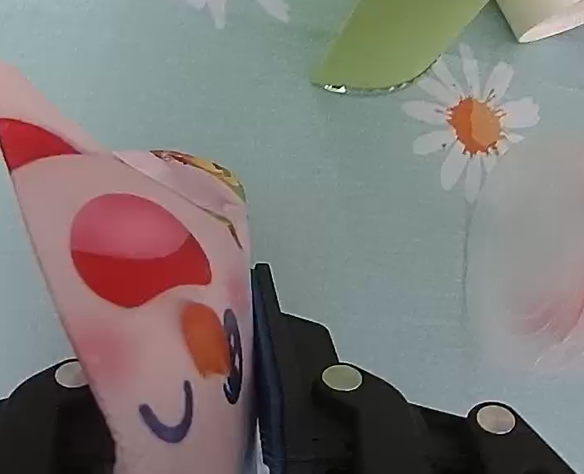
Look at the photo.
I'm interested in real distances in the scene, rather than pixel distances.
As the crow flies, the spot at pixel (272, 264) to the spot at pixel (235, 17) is 2.9 inches.
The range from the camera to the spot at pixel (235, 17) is 5.7 inches.
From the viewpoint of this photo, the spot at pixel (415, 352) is 5.7 inches away.
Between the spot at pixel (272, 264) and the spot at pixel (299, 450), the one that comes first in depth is the spot at pixel (299, 450).
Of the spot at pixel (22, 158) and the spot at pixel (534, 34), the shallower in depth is the spot at pixel (22, 158).
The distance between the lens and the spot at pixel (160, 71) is 5.4 inches.
